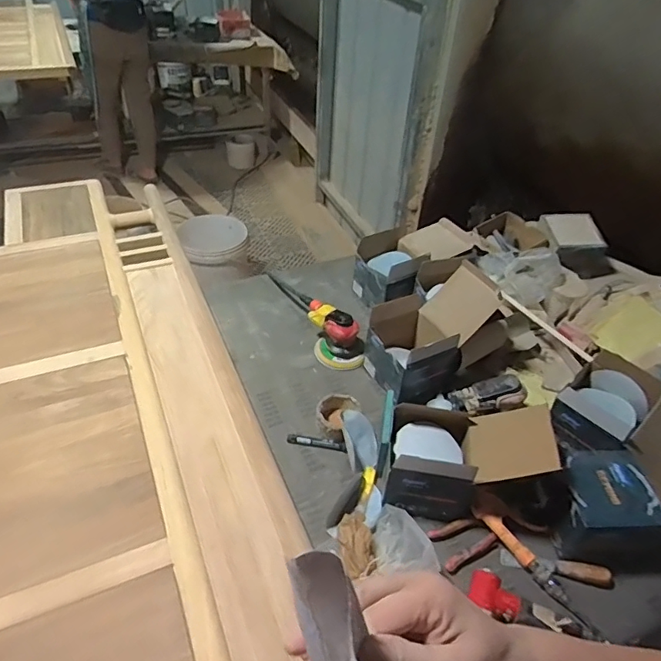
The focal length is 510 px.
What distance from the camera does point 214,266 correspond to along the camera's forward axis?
241.9cm

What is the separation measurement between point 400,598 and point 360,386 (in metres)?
0.830

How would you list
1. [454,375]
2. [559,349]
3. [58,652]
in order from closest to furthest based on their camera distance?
[58,652] < [454,375] < [559,349]

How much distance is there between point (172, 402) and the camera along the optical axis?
98.7 centimetres

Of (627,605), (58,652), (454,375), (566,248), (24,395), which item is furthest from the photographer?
(566,248)

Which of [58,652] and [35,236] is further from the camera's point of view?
[35,236]

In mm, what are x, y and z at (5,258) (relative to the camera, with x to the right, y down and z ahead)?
(-809, -179, 1283)

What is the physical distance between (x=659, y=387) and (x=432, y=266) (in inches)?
21.86

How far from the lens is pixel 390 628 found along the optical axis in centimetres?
29.6

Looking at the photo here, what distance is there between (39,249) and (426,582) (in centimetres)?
131.7

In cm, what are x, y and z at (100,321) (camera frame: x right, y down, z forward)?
(-50.0, -1.9, 112.0)

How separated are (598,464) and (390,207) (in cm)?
220.5

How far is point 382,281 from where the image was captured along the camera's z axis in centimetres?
125.0

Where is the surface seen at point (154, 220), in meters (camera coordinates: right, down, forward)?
(-0.529, -0.330, 1.547)

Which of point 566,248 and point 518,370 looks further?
point 566,248

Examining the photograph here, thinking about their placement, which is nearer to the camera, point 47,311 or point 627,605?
point 627,605

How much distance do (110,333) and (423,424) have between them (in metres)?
0.675

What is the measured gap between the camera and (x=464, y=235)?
4.607ft

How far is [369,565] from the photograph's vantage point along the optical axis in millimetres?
765

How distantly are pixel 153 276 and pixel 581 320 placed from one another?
3.577ft

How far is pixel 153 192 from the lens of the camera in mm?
1639

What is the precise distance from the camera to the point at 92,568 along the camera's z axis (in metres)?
0.722

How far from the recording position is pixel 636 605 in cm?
81.9
